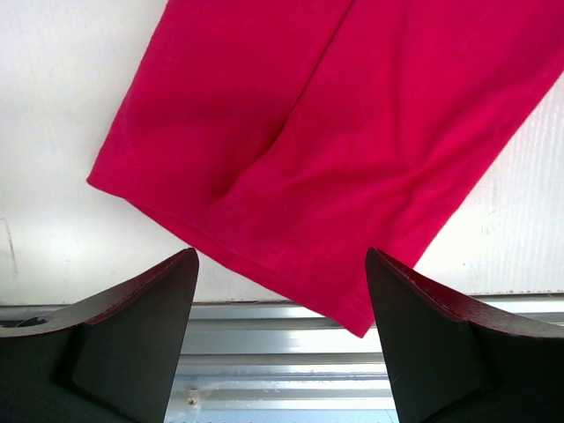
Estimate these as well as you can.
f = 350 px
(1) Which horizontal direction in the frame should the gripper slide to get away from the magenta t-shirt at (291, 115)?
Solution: Left
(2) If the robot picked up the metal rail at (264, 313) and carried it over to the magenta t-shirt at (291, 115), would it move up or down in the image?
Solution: Up
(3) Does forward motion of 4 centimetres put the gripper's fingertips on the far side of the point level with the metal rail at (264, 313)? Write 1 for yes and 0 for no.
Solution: 1
